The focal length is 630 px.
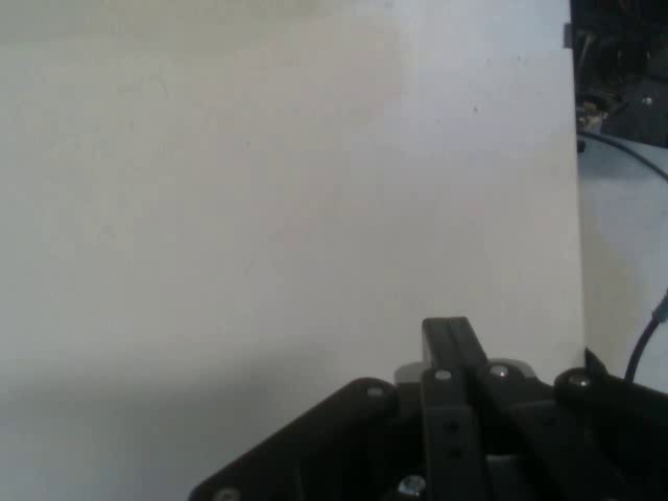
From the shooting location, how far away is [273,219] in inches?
13.18

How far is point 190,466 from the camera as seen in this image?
13.51 inches

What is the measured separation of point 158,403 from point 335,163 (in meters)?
0.159

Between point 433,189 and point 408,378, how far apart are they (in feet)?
0.657

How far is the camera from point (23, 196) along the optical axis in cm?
32.2

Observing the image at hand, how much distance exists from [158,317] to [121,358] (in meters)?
0.029

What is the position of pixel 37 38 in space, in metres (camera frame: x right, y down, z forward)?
(-0.147, -0.105, 0.315)

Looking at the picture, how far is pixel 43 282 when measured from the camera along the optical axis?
327mm

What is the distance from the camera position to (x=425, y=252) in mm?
344

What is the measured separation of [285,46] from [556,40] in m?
0.144

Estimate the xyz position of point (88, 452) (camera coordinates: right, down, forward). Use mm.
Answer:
(-131, 108, 338)

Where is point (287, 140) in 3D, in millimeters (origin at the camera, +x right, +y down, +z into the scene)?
(-25, -58, 331)

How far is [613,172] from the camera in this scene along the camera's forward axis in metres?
0.494

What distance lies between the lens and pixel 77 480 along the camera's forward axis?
338 millimetres

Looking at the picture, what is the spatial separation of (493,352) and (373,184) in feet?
0.372

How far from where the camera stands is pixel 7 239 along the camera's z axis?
1.060ft

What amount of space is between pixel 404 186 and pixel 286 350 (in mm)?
109

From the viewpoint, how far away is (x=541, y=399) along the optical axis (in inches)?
5.01
